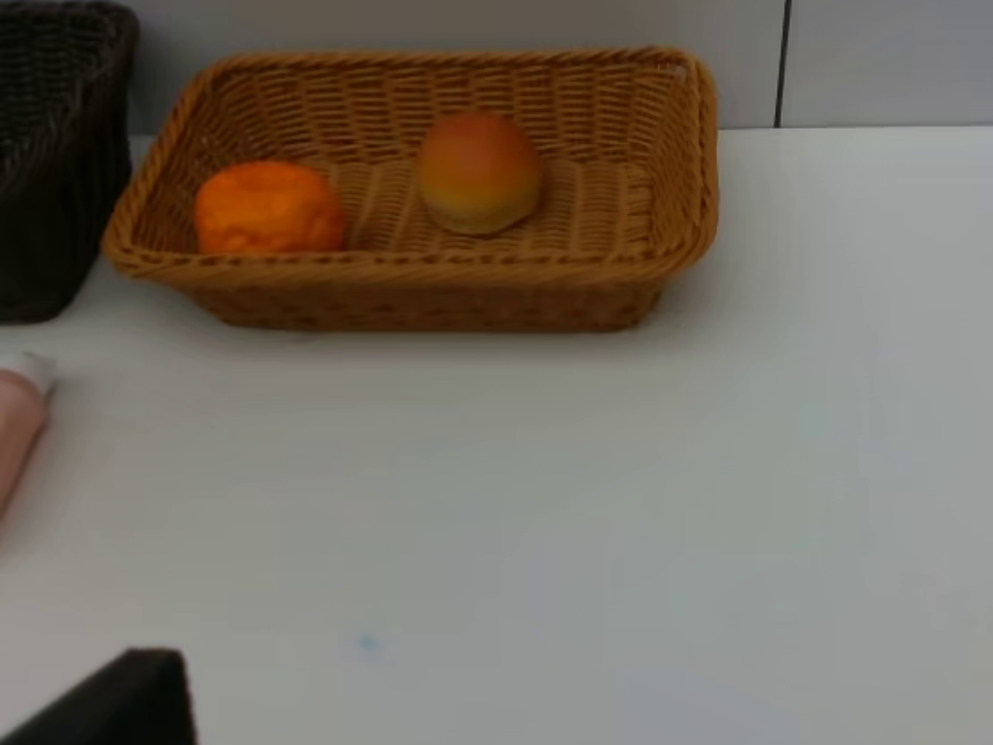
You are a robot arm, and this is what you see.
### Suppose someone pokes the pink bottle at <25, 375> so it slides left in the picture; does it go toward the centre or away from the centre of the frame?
away from the centre

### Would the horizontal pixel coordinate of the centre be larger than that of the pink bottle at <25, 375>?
yes

